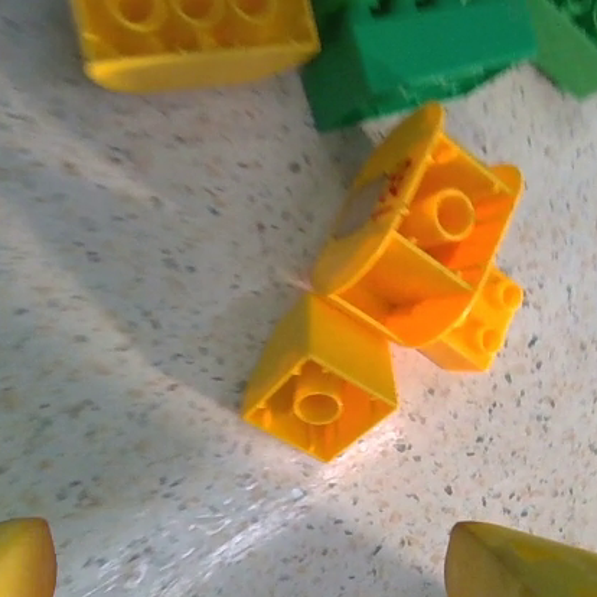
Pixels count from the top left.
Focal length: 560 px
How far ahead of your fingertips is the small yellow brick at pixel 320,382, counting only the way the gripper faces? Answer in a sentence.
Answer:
The approach depth from the fingertips to the small yellow brick at pixel 320,382 is about 6.3cm.
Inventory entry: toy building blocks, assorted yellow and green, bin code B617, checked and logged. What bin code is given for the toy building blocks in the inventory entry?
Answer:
The bin code given is B617.
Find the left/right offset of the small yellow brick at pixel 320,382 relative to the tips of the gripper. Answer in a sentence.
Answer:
With respect to the gripper tips, the lateral displacement of the small yellow brick at pixel 320,382 is 1.9cm to the right.
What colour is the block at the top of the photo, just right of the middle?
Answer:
The block there is green.
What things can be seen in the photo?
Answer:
There are several yellow and green toy building blocks on a speckled surface, with two yellow gripper fingertips at the bottom edge.
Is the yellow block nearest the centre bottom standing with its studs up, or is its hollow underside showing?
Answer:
Hollow underside showing
